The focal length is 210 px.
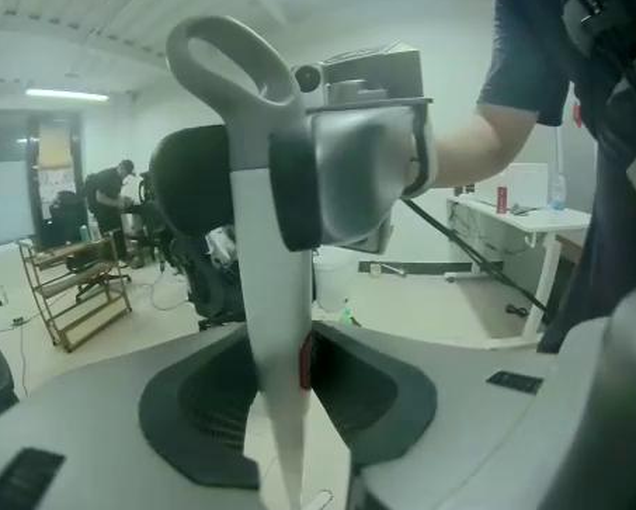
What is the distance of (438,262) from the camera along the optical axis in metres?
2.025

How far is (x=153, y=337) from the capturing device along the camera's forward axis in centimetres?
123.3

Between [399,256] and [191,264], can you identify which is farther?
[399,256]

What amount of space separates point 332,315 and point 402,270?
93.9 cm

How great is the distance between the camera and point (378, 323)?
1506 millimetres

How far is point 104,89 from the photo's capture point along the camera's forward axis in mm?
1673

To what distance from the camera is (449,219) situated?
6.052ft

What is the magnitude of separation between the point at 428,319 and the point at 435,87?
1.932 meters

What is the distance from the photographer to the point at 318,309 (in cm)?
157.9

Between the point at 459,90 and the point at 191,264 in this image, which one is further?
the point at 459,90

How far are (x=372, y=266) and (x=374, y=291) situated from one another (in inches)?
12.64

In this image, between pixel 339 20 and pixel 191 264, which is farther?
pixel 339 20

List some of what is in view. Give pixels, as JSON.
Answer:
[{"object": "white handle", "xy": [260, 236]}]

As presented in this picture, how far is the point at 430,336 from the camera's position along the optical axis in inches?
53.07

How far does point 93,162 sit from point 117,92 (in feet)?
4.376

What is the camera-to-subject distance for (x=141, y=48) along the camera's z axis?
4.072 feet

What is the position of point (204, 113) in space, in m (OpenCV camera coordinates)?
(-1.410, -1.770, 2.031)

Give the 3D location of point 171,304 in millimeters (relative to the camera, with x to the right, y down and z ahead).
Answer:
(-1274, 493, 1639)
